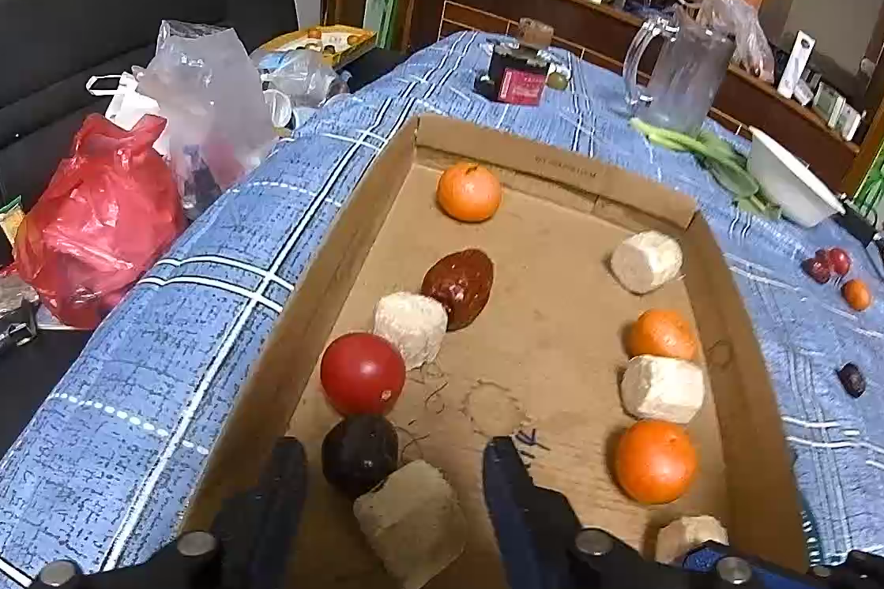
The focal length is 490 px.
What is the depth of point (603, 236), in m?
0.288
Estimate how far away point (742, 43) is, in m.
0.714
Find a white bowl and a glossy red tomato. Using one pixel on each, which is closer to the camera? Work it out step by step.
White bowl: pixel (791, 184), depth ≈ 36.4 cm
Glossy red tomato: pixel (360, 369), depth ≈ 15.9 cm
Compare the depths: 15.9 < 36.4
Answer: glossy red tomato
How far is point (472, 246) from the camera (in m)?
0.255
